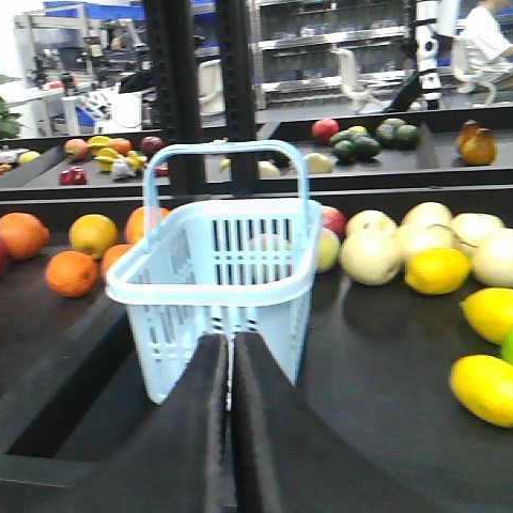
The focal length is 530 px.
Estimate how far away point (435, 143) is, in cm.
155.1
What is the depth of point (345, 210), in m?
0.996
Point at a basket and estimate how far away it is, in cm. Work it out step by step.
Position in the image: (176, 332)
Edge pixels: (107, 277), (315, 266)
Span in the image = √((315 - 107)² + (277 - 266)²) = 208 px
Real span ≈ 20.2 cm
Distance from the camera = focal length × real span / span in the image = 530 × 20.2 / 208 = 51.5 cm
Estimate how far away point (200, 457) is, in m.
0.070
